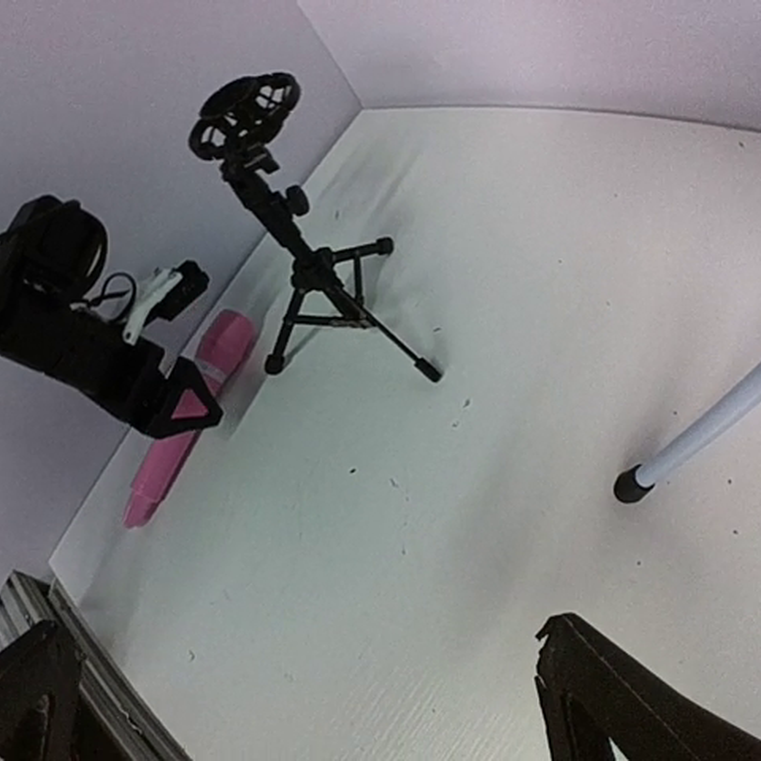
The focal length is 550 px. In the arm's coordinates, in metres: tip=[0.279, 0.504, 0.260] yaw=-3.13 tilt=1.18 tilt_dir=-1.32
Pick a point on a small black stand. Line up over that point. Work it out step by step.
Small black stand: pixel (246, 111)
Going straight down, the gripper lands at: (523, 693)
Offset right in the image ≈ -0.070 m
Offset up in the image ≈ 0.370 m
Image right, in the arm's axes = (cos(yaw), sin(yaw)) = (cos(-3.13), sin(-3.13)) = (-1.000, -0.012)
Image up, in the arm's axes = (-sin(yaw), cos(yaw)) = (0.012, -1.000)
Move = offset right × image right + offset up × image up = -0.070 × (-1.000, -0.012) + 0.370 × (0.012, -1.000) = (0.074, -0.369) m
Goal = tip + move = (0.279, 0.504) + (0.074, -0.369) = (0.353, 0.135) m
Distance to move = √(0.074² + (-0.369)²) = 0.376 m
Lined up before the move (within 0.02 m)? 0.376 ≥ 0.02, so no
